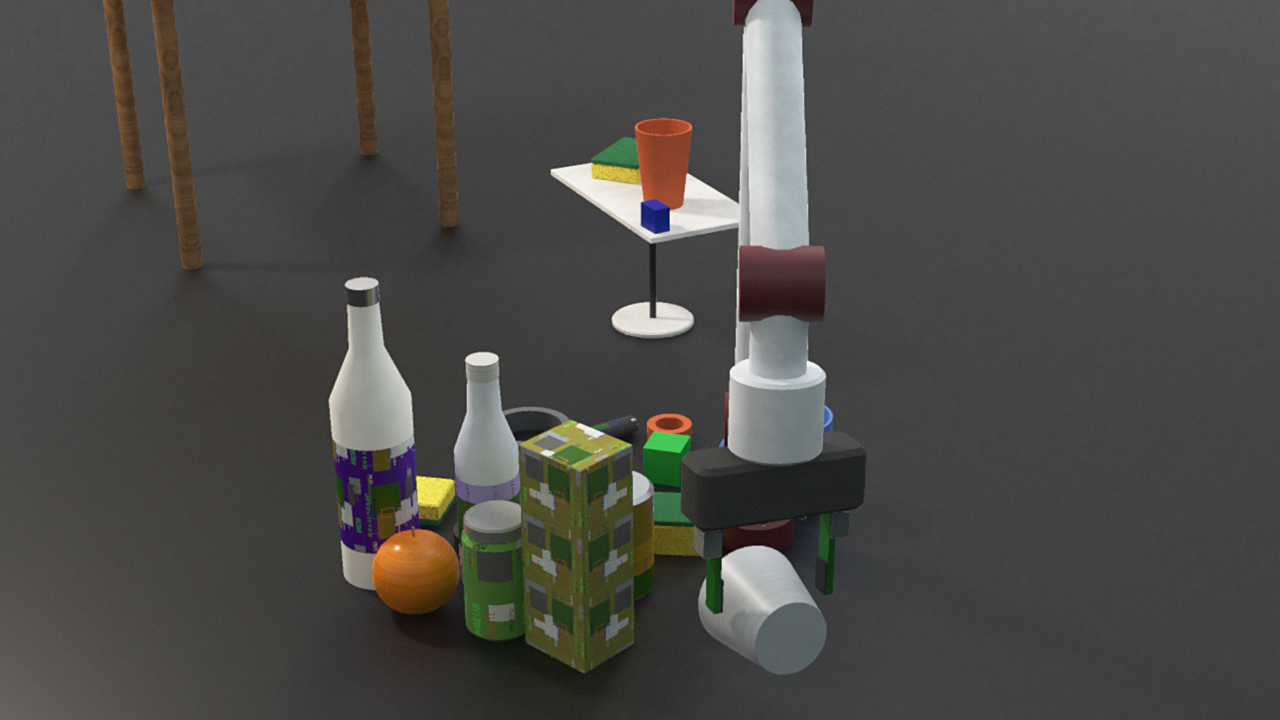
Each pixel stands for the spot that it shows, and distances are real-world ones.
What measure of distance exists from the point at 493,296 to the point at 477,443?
0.753 metres

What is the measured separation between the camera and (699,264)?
2500 mm

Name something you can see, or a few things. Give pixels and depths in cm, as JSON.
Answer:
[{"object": "block", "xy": [655, 216], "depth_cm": 209.6}]

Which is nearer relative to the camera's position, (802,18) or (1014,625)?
(802,18)

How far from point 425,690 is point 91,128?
6.024ft

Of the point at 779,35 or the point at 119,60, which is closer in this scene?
the point at 779,35

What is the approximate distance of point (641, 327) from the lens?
7.482 feet

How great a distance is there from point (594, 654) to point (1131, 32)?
8.178 ft

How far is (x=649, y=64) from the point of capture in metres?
3.461

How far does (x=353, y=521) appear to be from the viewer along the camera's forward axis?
1.701m

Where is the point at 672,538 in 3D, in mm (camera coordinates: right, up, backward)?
(32, -176, -1772)

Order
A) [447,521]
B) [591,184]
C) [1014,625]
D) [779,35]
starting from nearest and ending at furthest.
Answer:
[779,35]
[1014,625]
[447,521]
[591,184]

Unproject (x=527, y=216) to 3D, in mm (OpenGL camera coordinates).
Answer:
(-168, 214, -2683)

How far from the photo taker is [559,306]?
7.761 feet

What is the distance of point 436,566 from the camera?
65.08 inches

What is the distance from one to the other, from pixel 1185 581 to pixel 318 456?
919 millimetres

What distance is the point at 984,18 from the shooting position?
3.779m

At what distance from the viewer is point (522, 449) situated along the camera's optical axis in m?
1.556
